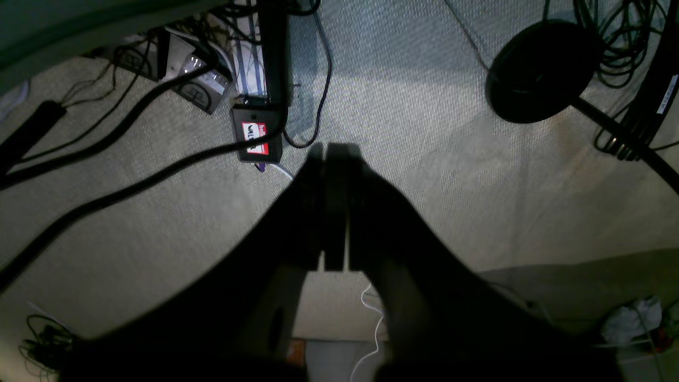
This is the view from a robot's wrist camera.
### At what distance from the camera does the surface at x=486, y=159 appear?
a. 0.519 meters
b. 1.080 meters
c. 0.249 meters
a.

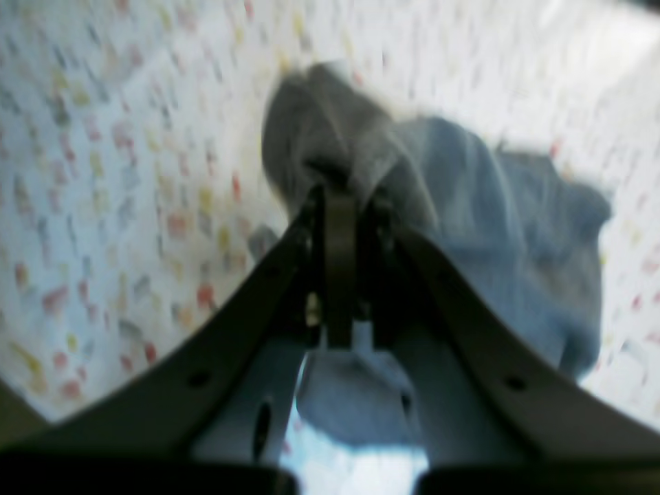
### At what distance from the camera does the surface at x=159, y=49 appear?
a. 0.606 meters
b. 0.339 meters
b.

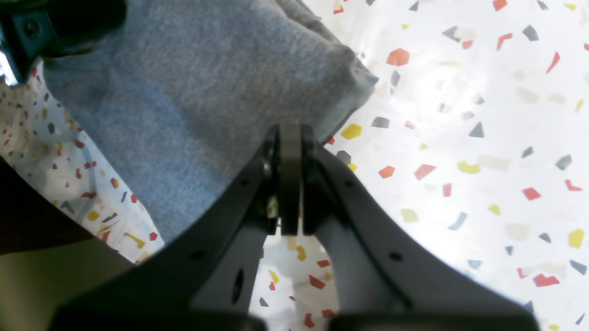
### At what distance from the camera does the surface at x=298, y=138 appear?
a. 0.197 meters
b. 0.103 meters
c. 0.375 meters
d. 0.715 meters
b.

